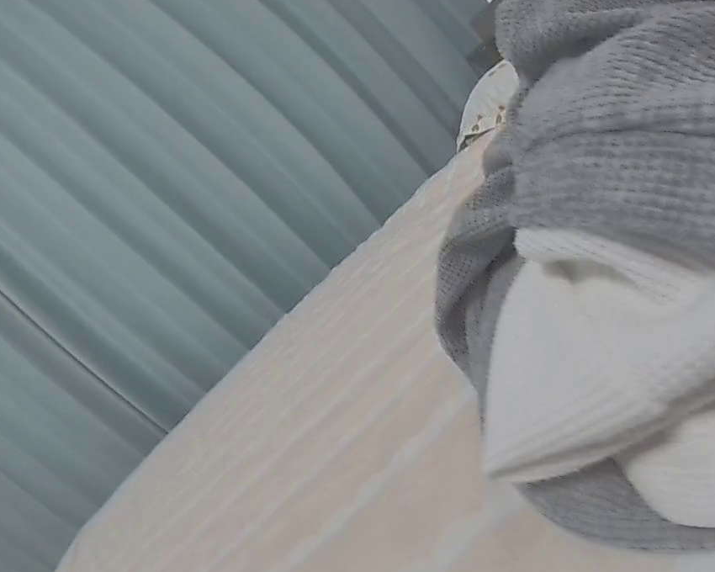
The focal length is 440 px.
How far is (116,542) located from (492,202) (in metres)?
0.777

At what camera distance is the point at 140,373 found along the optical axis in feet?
4.456

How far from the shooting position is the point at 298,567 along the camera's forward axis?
0.675 feet

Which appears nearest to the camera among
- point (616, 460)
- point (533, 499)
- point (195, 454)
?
point (616, 460)

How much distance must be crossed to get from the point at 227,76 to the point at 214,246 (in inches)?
19.86

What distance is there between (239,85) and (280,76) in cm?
12.0

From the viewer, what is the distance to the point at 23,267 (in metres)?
1.255

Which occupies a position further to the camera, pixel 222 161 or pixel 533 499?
pixel 222 161

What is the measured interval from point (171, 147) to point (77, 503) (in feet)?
4.510

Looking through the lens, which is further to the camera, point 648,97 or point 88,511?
point 88,511

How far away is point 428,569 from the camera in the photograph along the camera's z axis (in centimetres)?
14.7

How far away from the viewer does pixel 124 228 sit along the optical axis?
4.227ft

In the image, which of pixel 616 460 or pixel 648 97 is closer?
pixel 648 97

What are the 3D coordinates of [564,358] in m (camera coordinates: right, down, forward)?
(0.051, 0.016, 0.101)

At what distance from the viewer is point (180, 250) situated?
1.320 meters

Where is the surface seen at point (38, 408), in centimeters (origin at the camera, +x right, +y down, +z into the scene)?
(-117.2, 36.9, 133.5)

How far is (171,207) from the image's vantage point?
4.262 feet

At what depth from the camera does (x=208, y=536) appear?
337 mm

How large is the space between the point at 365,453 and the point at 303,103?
49.20 inches

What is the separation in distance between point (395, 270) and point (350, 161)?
861mm

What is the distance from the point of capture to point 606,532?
0.101 m

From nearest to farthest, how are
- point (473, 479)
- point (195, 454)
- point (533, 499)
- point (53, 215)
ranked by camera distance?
point (533, 499)
point (473, 479)
point (195, 454)
point (53, 215)

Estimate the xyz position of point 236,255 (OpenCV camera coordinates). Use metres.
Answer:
(-0.365, -0.102, 1.346)
